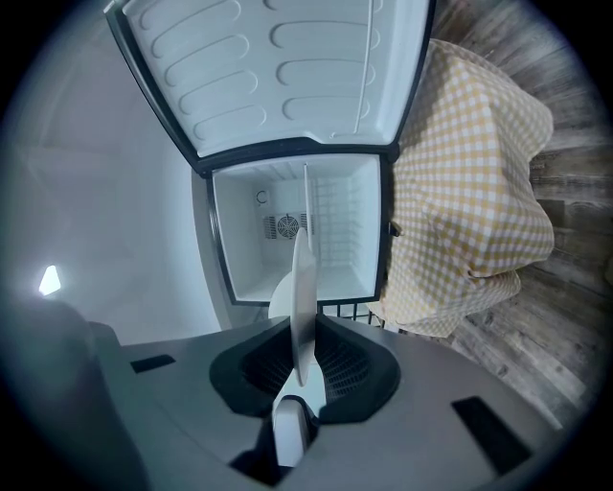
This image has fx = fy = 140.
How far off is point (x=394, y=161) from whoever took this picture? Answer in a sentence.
Along the camera's viewing axis, point (x=394, y=161) is 28.4 cm out.

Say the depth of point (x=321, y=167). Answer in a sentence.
Point (x=321, y=167) sits 35.3 cm from the camera.

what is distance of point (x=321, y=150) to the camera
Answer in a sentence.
From where the picture was taken, point (x=321, y=150) is about 25.8 cm away.

